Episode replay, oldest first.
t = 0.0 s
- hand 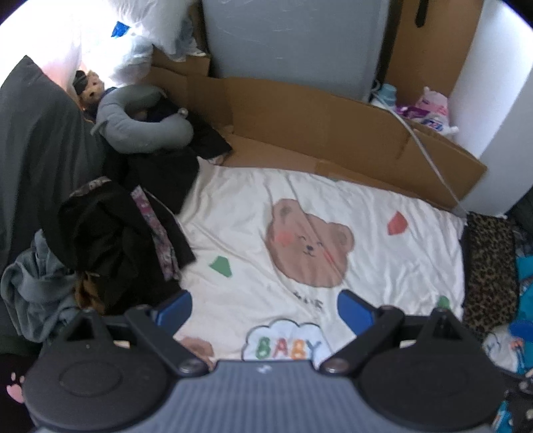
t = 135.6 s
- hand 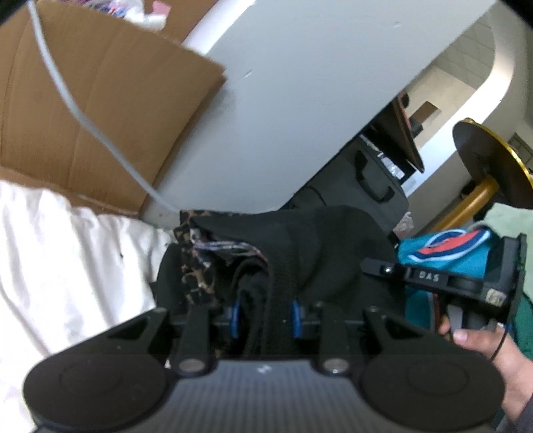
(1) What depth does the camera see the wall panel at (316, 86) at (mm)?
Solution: about 250mm
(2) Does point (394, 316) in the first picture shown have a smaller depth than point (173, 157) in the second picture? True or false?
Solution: true
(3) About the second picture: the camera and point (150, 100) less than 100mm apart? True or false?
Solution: false
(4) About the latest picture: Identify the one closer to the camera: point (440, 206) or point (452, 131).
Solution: point (452, 131)
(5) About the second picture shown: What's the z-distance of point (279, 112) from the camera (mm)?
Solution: about 264mm
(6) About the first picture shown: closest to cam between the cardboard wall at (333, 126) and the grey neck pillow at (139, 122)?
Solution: the grey neck pillow
